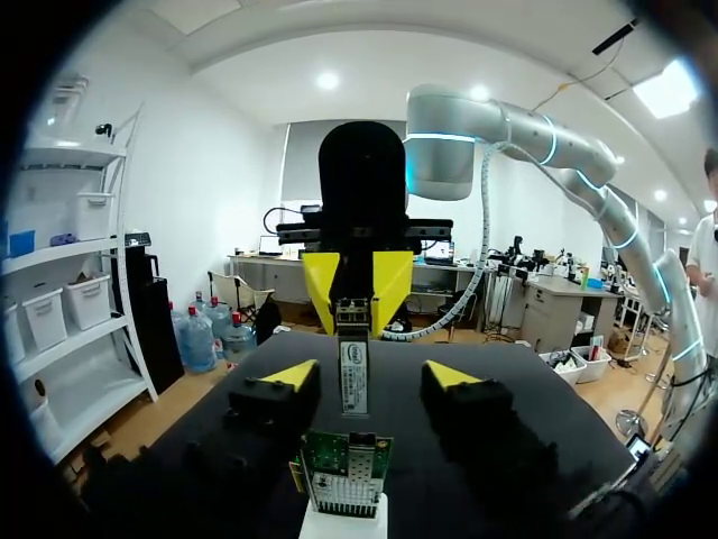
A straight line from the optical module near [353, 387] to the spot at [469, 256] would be 3.0 m long.
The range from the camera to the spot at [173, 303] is 1.5 m.
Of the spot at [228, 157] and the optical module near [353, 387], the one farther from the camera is the spot at [228, 157].
